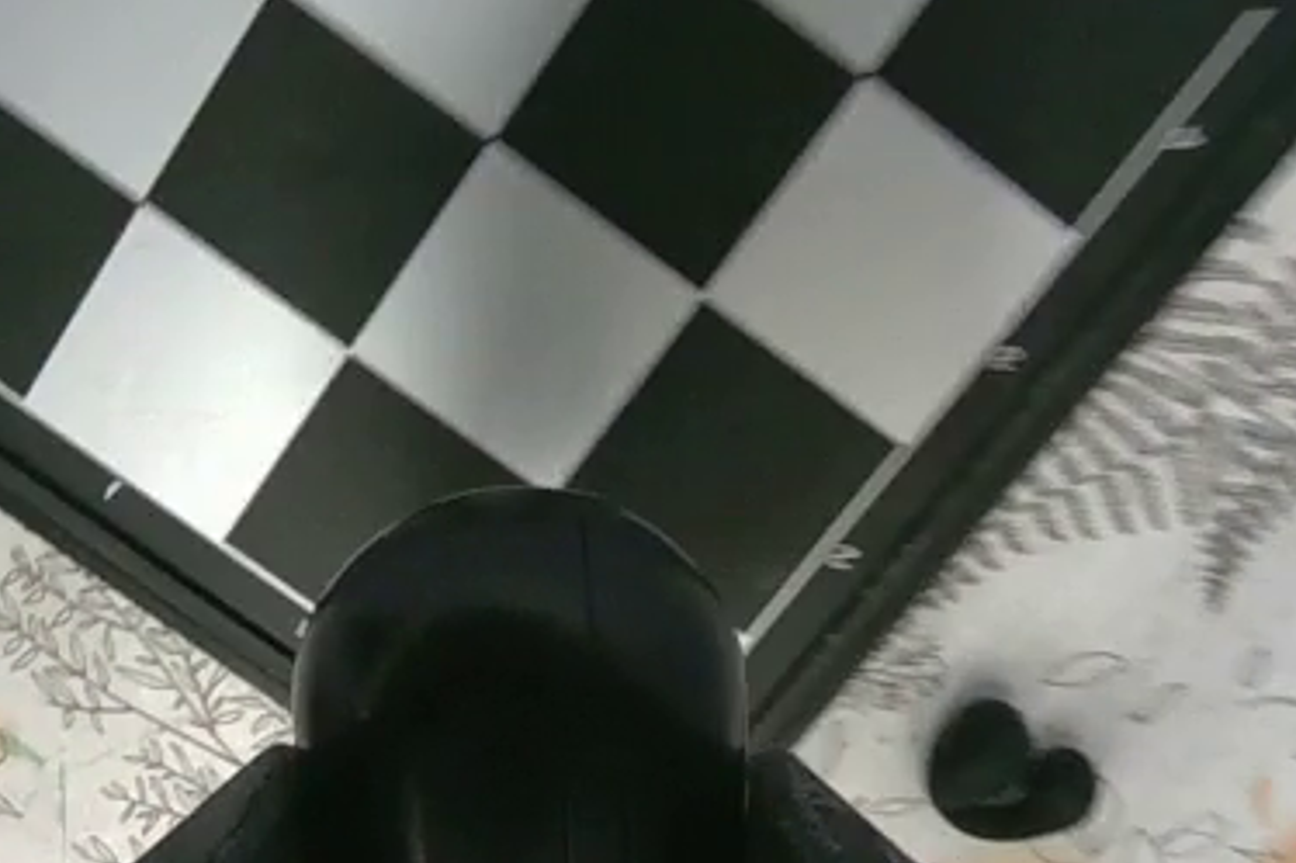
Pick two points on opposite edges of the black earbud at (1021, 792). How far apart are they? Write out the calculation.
Real size ≈ 2.5 cm
Edges: (936, 735), (1072, 826)
Apparent size = sqrt((1072 - 936)^2 + (826 - 735)^2) = 164 px
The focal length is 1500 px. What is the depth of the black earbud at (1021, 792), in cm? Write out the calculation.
Depth = focal length * real size / apparent size = 1500 * 2.5 / 164 = 22.9 cm
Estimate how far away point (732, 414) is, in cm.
21.1
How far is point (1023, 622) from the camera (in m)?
0.24
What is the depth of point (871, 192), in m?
0.20
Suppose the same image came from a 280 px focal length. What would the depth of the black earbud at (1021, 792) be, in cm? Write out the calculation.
Depth = focal length * real size / apparent size = 280 * 2.5 / 164 = 4.3 cm
